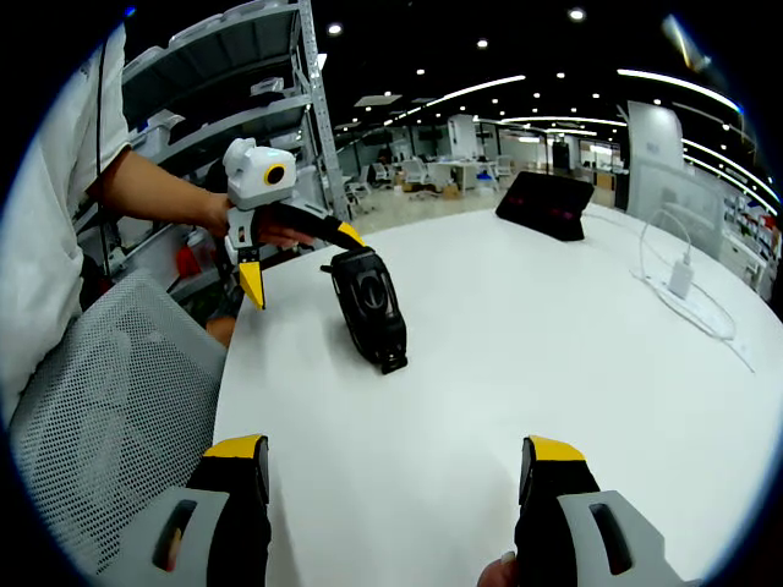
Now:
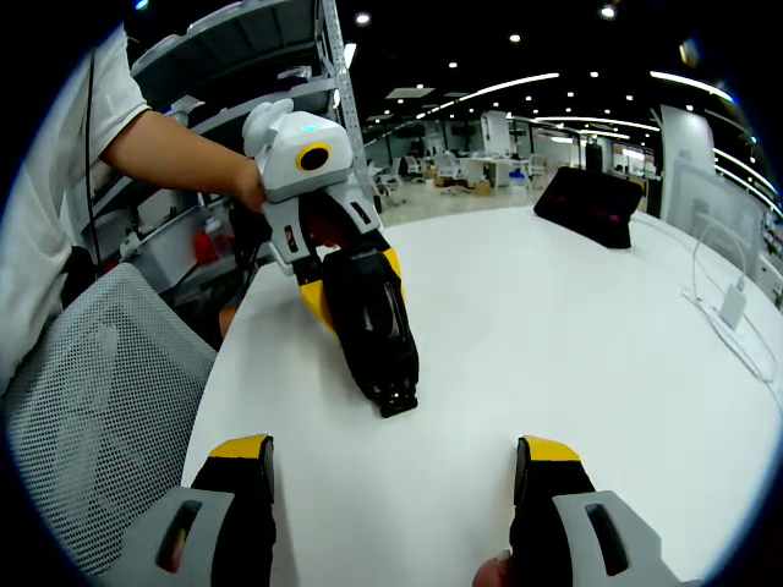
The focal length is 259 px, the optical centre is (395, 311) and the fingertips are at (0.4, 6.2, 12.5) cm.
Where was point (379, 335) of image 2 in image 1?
[379, 312]
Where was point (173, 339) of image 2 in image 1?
[187, 338]
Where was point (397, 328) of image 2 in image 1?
[390, 306]
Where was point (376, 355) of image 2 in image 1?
[378, 327]
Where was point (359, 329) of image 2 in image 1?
[364, 309]
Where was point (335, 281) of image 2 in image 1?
[343, 277]
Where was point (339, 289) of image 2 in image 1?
[347, 282]
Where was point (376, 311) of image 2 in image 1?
[377, 293]
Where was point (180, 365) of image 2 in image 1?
[194, 362]
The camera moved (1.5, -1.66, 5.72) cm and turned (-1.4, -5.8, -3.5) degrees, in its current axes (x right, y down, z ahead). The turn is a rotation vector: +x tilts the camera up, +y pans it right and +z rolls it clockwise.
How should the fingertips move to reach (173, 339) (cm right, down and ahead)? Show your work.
In image 1: (187, 338)
Lens distortion: too large to triangulate
Depth by eye ≈ 20.1 cm
Right of the camera ≈ -23.9 cm
Down from the camera ≈ 3.0 cm
From the fingertips = (right, down, depth) − fingertips = (-23.9, 3.0, 20.1) − (0.4, 6.2, 12.5) = (-24.3, -3.2, 7.6) cm
If I closed now, would that point be between the fingertips? no
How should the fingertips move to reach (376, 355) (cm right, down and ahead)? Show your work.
In image 1: (378, 327)
Lens distortion: small
With the camera's turn undone = (378, 327) rotated by (1.4, 5.8, 3.5) degrees = (403, 320)
Parallax in y = 320 − 355 = -35 px
Pixels from centre = 320 − 311 = 9 px
Depth = (focal length × move down − pixels from centre × move ahead) ÷ parallax = (259 × (-1.66) − 9 × 5.72) ÷ (-35) = (-429.94 − 51.48) ÷ (-35) = -481.42 ÷ (-35) = 13.8 cm
Right of the camera = (x − centre x) × depth ÷ focal length = (376 − 395) × 13.8 ÷ 259 = -1.0 cm
Down from the camera = (y − centre y) × depth ÷ focal length = (355 − 311) × 13.8 ÷ 259 = 2.3 cm
From the fingertips = (right, down, depth) − fingertips = (-1.0, 2.3, 13.8) − (0.4, 6.2, 12.5) = (-1.4, -3.9, 1.3) cm
If I closed now, would that point be between the fingertips? no
